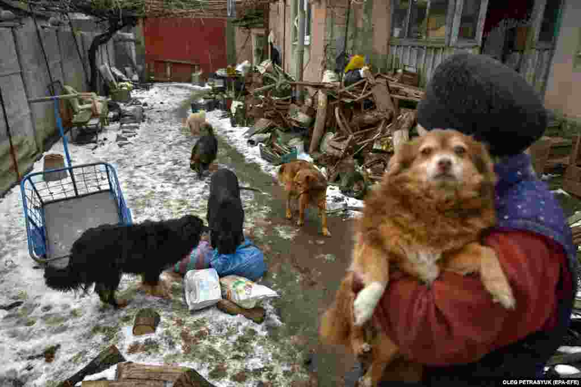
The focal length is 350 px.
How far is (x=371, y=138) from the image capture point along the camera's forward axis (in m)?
8.03

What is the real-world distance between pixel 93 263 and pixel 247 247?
1959 mm

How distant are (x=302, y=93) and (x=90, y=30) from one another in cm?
1346

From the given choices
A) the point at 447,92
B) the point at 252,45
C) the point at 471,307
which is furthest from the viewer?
the point at 252,45

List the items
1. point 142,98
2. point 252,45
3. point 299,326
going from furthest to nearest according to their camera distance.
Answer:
point 252,45 → point 142,98 → point 299,326

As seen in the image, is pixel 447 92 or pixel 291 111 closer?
pixel 447 92

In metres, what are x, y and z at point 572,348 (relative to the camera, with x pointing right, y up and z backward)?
(2.61, -1.43, -3.20)

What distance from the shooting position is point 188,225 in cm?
426

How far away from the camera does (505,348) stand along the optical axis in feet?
4.02

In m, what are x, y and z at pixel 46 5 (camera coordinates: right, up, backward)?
(-6.80, 5.23, -9.62)

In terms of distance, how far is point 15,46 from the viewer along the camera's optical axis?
8.10 meters

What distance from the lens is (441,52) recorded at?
8141mm

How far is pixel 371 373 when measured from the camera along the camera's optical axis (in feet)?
5.56

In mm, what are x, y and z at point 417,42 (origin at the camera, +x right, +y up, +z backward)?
(3168, 3754, -8594)

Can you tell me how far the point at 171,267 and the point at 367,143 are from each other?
5.27 meters

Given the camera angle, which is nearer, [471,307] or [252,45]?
[471,307]

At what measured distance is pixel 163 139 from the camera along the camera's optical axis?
1118 cm

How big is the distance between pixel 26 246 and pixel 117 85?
14017mm

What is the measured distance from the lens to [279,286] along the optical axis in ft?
15.4

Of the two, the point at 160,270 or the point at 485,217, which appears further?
the point at 160,270

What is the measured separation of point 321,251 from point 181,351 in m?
2.61

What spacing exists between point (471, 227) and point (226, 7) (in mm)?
15360

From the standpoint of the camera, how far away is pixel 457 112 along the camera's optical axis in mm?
1327
